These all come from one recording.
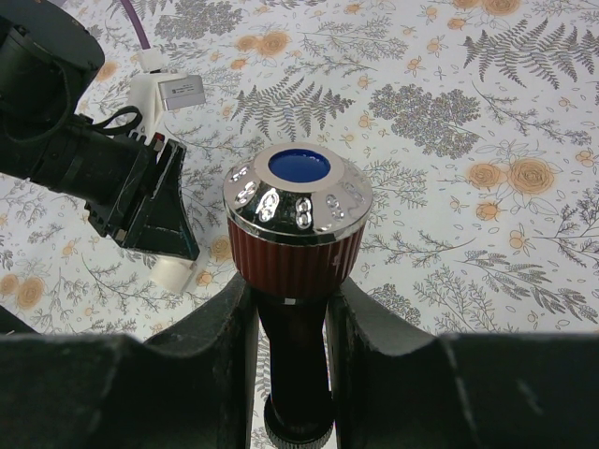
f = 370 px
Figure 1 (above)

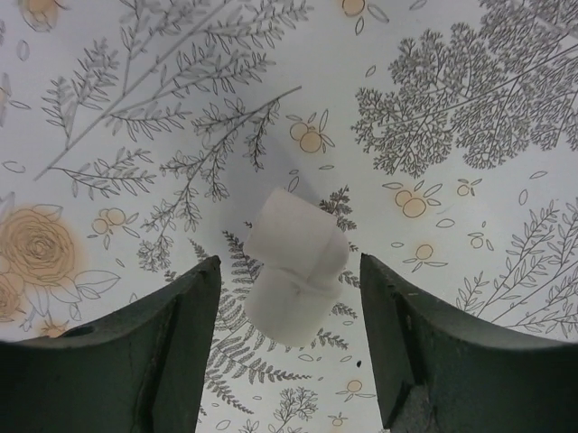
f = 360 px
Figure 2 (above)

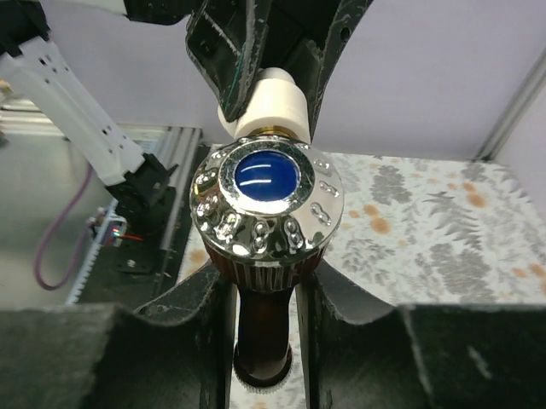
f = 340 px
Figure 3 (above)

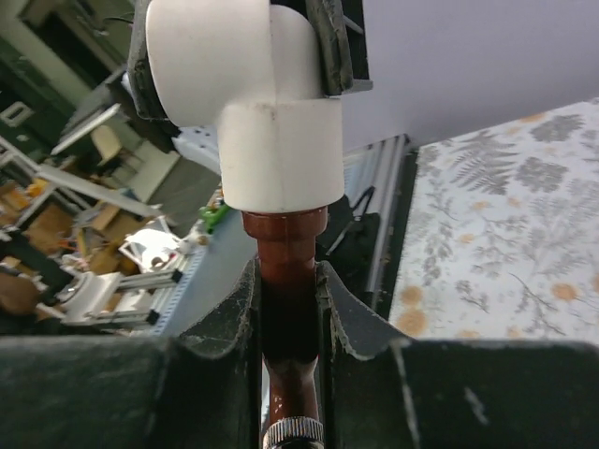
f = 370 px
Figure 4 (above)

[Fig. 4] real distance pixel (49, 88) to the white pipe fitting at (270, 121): 184.5 inches
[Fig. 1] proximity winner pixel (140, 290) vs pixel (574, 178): pixel (574, 178)
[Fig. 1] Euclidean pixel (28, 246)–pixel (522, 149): 23.5 inches
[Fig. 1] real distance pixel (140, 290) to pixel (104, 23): 19.8 inches
